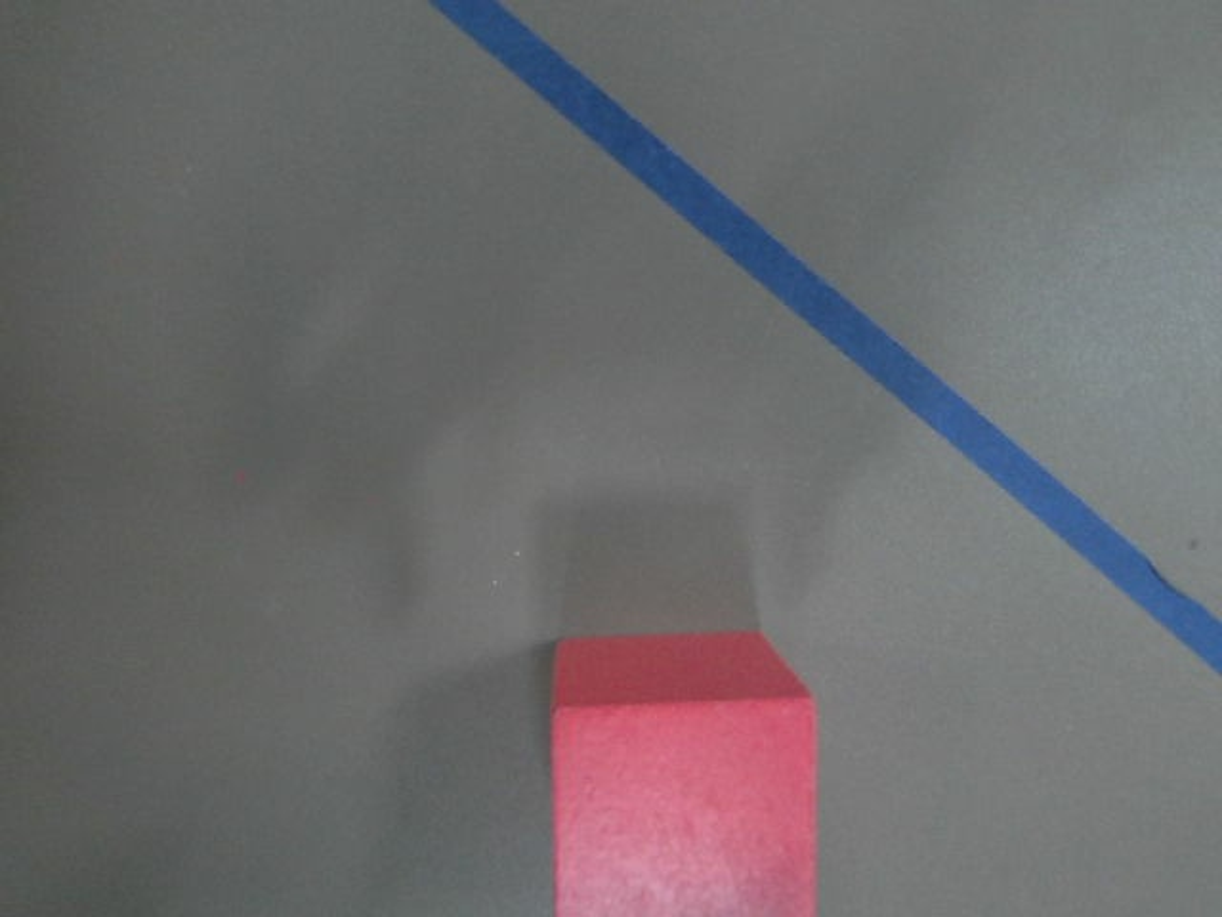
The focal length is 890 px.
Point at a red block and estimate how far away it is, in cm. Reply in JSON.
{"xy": [680, 730], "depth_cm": 15.9}
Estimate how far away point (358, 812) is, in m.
0.204
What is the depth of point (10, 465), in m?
0.198
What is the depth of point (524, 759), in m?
0.204
